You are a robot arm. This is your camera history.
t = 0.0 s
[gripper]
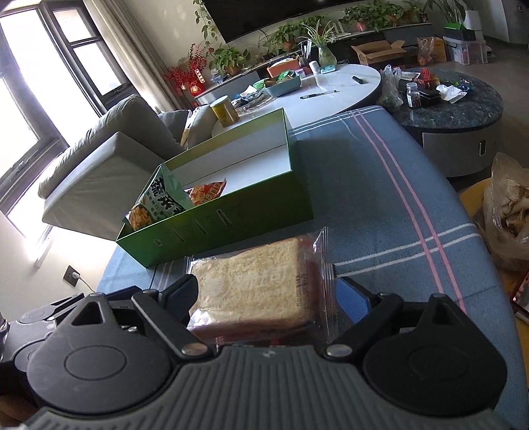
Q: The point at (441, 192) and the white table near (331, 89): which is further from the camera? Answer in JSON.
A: {"result": "white table near (331, 89)"}
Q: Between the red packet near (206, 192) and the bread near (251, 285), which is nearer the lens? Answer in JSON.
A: {"result": "bread"}
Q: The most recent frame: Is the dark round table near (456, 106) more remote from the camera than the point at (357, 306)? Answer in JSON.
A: {"result": true}
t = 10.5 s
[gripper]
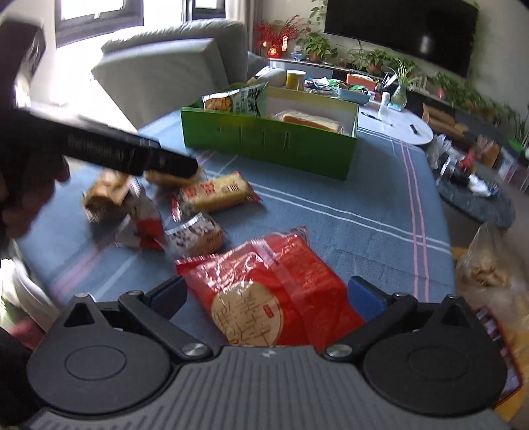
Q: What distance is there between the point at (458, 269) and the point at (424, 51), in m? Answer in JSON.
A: {"result_m": 2.561}
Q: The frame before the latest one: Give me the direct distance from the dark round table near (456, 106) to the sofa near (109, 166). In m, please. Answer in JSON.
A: {"result_m": 1.066}
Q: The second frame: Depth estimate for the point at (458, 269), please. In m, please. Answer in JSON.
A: {"result_m": 0.272}
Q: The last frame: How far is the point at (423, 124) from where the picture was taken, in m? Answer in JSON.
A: {"result_m": 0.924}
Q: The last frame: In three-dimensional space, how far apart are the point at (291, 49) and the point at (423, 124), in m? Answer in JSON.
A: {"result_m": 1.789}
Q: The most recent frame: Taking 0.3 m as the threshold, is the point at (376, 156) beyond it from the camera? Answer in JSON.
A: {"result": true}
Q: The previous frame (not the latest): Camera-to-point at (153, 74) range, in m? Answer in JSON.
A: {"result_m": 1.902}
